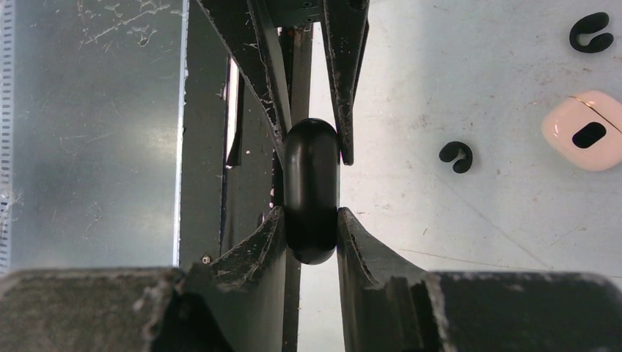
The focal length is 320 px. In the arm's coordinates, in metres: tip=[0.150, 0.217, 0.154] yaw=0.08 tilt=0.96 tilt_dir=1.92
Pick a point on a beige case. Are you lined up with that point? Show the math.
Beige case: pixel (590, 106)
Spot straight below the gripper: (312, 214)
Gap right in the picture ≈ 0.154 m
Gap up in the picture ≈ 0.065 m
Picture right, in the arm's axes = (cos(yaw), sin(yaw)) = (cos(0.08), sin(0.08)) = (0.997, 0.080)
Picture up, in the arm's axes = (-sin(yaw), cos(yaw)) = (-0.080, 0.997)
Move = gap right × picture right + gap up × picture up = 0.154 × (0.997, 0.080) + 0.065 × (-0.080, 0.997) = (0.148, 0.077) m
Target = tip + move = (0.150, 0.217) + (0.148, 0.077) = (0.298, 0.294) m
Length of the move = √(0.148² + 0.077²) = 0.167 m
Lined up (within 0.02 m)? 0.167 ≥ 0.02, so no
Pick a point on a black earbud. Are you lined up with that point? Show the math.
Black earbud: pixel (454, 147)
Spot straight below the gripper: (312, 214)
Gap right in the picture ≈ 0.069 m
Gap up in the picture ≈ 0.044 m
Picture right, in the arm's axes = (cos(yaw), sin(yaw)) = (cos(0.08), sin(0.08)) = (0.997, 0.080)
Picture up, in the arm's axes = (-sin(yaw), cos(yaw)) = (-0.080, 0.997)
Move = gap right × picture right + gap up × picture up = 0.069 × (0.997, 0.080) + 0.044 × (-0.080, 0.997) = (0.065, 0.049) m
Target = tip + move = (0.150, 0.217) + (0.065, 0.049) = (0.215, 0.266) m
Length of the move = √(0.065² + 0.049²) = 0.081 m
Lined up (within 0.02 m)? 0.081 ≥ 0.02, so no
